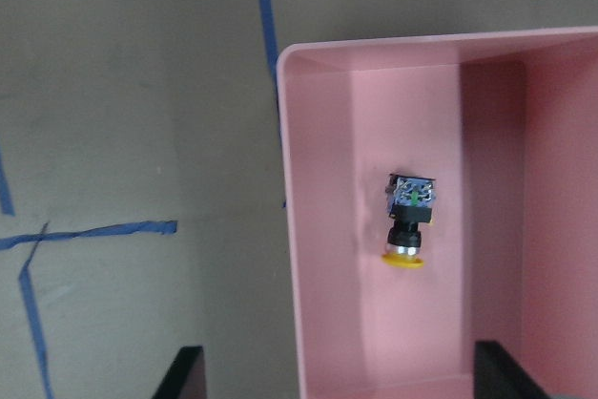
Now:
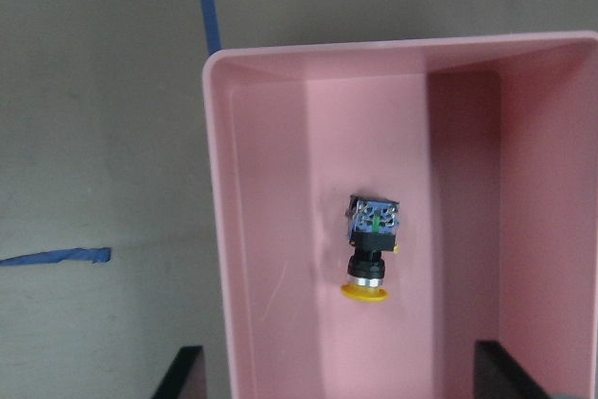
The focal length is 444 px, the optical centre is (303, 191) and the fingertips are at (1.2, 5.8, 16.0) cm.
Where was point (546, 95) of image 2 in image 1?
[567, 84]
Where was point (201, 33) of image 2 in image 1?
[259, 29]
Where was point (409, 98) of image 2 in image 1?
[443, 86]
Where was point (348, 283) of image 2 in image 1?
[387, 253]
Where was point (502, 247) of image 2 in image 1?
[525, 224]
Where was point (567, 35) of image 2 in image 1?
[588, 30]
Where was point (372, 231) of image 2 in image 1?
[411, 205]
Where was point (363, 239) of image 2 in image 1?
[403, 211]
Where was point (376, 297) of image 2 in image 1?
[414, 263]
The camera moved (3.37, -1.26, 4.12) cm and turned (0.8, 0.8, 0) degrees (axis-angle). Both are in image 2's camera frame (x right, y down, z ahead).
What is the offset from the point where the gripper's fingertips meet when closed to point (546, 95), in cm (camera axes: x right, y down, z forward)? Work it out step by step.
Match in image 1: (567, 84)
Lens distortion: small, but there's too little parallax to triangulate reliably
Estimated depth ≈ 31.2 cm
Right of the camera = (x − centre x) × depth / focal length = (546 − 303) × 31.2 / 444 = 17.1 cm
Down from the camera = (y − centre y) × depth / focal length = (95 − 191) × 31.2 / 444 = -6.7 cm
From the fingertips = (right, down, depth) − fingertips = (17.1, -6.7, 31.2) − (1.2, 5.8, 16.0) = (15.9, -12.5, 15.2) cm
Is that point where the fingertips would close? no
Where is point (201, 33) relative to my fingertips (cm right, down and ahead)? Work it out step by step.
Match in image 1: (259, 29)
Lens distortion: small
With the camera's turn undone = (259, 29) rotated by (-0.8, -0.8, 0) degrees = (253, 36)
Parallax in x = 253 − 201 = 52 px
Pixels from centre = 253 − 303 = -50 px
Depth = (focal length × move right − pixels from centre × move ahead) / parallax = (444 × 3.37 − (-50) × 4.12) / 52 = (1496.28 − (-206)) / 52 = 1702.28 / 52 = 32.7 cm
Right of the camera = (x − centre x) × depth / focal length = (201 − 303) × 32.7 / 444 = -7.5 cm
Down from the camera = (y − centre y) × depth / focal length = (33 − 191) × 32.7 / 444 = -11.6 cm
From the fingertips = (right, down, depth) − fingertips = (-7.5, -11.6, 32.7) − (1.2, 5.8, 16.0) = (-8.7, -17.4, 16.7) cm
Is that point where the fingertips would close? no
